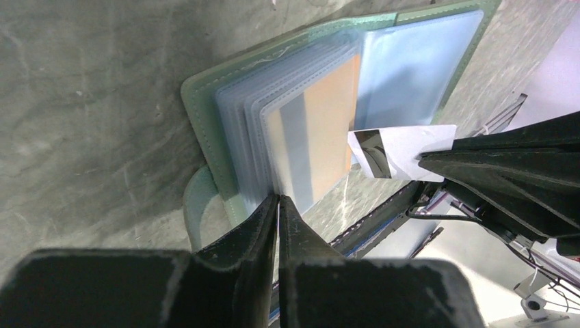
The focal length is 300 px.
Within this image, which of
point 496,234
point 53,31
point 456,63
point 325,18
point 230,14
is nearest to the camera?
point 53,31

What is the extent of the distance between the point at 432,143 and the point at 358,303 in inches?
5.99

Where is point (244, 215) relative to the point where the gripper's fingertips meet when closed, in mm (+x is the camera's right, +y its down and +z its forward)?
(-18, 10, 12)

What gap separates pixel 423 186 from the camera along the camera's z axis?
16.41 inches

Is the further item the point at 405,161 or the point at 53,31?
the point at 405,161

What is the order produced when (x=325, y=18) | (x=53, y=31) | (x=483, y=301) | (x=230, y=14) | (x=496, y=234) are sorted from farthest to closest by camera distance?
(x=483, y=301), (x=496, y=234), (x=325, y=18), (x=230, y=14), (x=53, y=31)

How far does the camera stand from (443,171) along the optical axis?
6.69 inches

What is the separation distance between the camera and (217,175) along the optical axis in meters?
0.133

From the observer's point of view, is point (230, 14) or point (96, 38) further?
point (230, 14)

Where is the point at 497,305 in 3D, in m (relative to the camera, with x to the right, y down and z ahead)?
(0.758, 0.509, 1.061)

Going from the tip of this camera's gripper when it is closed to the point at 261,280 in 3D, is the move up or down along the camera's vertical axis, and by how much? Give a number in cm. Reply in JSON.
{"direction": "down", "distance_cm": 1.7}

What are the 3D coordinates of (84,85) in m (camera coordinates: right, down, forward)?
(-0.058, -0.023, 0.083)

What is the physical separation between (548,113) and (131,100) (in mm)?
762

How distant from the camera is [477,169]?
15.5cm

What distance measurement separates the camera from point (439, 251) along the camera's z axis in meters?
1.158

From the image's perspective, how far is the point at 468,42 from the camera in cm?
15.1

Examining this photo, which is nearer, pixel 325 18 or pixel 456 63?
pixel 325 18

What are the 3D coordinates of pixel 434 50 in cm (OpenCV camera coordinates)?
(7.3, -5.8, 14.7)

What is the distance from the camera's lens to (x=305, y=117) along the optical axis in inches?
4.92

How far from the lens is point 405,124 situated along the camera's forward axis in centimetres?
18.3

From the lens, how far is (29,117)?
7.9 centimetres

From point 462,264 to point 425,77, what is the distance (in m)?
1.189

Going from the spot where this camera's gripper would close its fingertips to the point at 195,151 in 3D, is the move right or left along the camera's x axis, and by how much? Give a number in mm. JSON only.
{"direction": "left", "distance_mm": 33}

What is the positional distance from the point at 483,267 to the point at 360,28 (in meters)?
1.215

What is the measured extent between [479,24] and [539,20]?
0.309 m

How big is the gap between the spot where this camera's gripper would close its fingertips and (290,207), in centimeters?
2.8

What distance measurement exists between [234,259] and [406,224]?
517 millimetres
